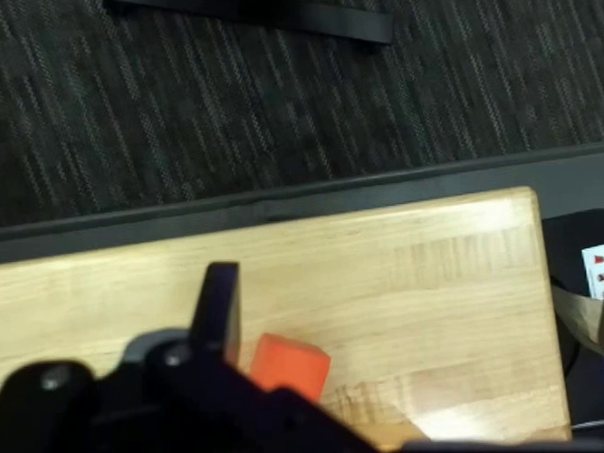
Query: Can you tell how far the spot at <307, 270> is from the camera?
[1] 9.6 cm
[2] 20.0 cm
[3] 4.7 cm
[4] 41.3 cm
Result: [4] 41.3 cm
Query: Give the depth of the wooden table at <410, 275> relative to the camera.
[1] 107.5 cm
[2] 42.4 cm
[3] 67.5 cm
Result: [2] 42.4 cm
Query: distance from the wooden table at <410, 275> to the spot at <302, 97>?
[1] 168.0 cm
[2] 105.1 cm
Result: [2] 105.1 cm
Query: whether the spot at <409, 319> is farther from the viewer than the red block at <290, 364>
[1] Yes
[2] No
Result: [1] Yes
Query: Estimate how far from the lens the spot at <586, 141> is.
[1] 332.1 cm
[2] 153.6 cm
Result: [2] 153.6 cm
